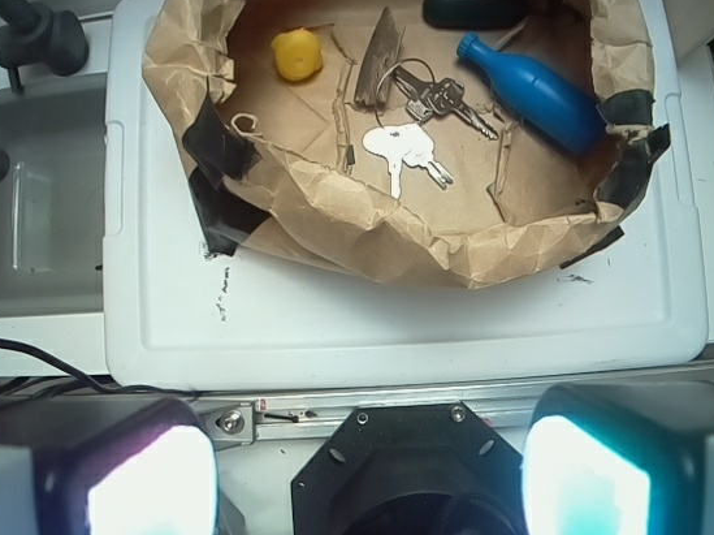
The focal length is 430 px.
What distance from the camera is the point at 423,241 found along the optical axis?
0.585ft

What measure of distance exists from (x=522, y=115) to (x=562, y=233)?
0.128 m

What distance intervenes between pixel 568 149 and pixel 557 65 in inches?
2.18

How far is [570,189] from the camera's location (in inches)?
10.95

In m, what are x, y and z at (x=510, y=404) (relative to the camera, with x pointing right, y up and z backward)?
(0.099, -0.088, -0.274)

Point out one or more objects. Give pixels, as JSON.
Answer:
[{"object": "white lid", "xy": [390, 326]}]

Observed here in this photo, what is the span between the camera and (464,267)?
0.183 m

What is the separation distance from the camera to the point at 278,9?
0.958ft

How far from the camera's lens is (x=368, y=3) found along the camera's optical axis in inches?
11.61

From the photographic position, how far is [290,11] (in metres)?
0.294

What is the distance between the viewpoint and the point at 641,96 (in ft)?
0.618

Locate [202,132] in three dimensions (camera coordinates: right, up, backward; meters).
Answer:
(-0.070, 0.061, -0.191)

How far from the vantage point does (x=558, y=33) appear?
26.9 centimetres
